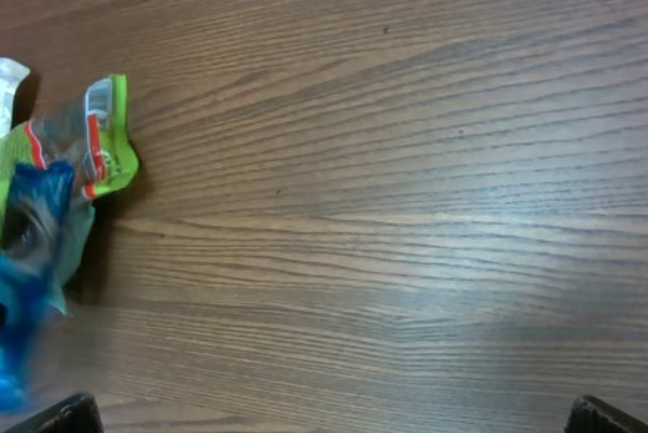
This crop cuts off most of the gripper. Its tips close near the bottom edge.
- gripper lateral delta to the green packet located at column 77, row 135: left: 23 cm
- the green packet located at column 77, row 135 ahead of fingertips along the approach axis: 35 cm
